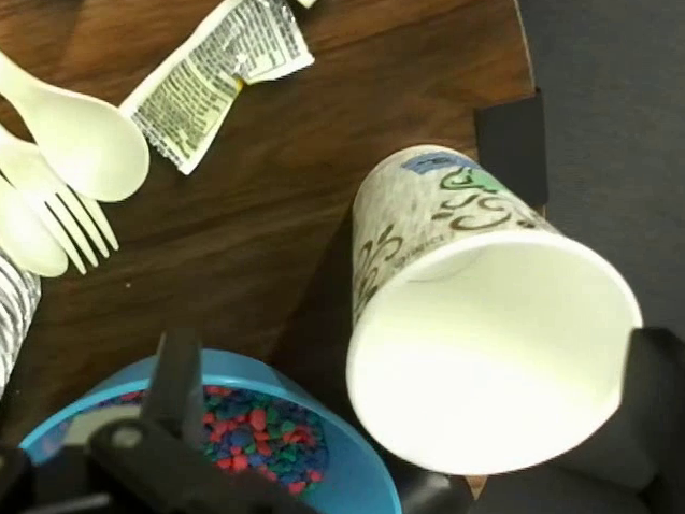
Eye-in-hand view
In camera coordinates, the spot at pixel <294, 287> has a depth of 36 cm.
The estimated depth of the spot at pixel <210, 486> from the camera is 10 cm.
Seen from the camera, the spot at pixel <162, 390> lies at a depth of 13 cm.
From the spot at pixel <291, 426> to the spot at pixel <162, 390> it is 25 cm.
Of the spot at pixel <291, 426> and the spot at pixel <610, 175>, the one nearer the lens is the spot at pixel <291, 426>.
